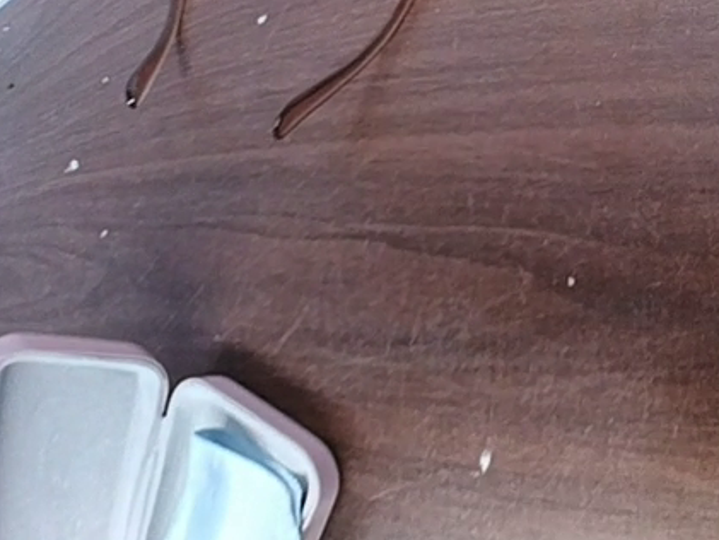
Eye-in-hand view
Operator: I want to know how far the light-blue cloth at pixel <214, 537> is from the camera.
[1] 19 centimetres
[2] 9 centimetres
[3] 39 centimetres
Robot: [1]
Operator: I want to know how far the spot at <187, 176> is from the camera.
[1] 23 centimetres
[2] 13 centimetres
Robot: [1]
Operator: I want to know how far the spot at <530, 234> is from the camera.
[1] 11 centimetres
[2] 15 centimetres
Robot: [2]
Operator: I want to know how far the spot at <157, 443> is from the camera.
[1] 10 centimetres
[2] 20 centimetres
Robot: [2]
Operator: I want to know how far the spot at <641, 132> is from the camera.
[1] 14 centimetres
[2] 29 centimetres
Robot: [1]
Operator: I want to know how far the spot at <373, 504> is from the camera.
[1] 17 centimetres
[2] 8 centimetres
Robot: [1]
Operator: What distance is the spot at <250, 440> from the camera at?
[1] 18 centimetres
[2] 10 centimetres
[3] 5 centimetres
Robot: [1]
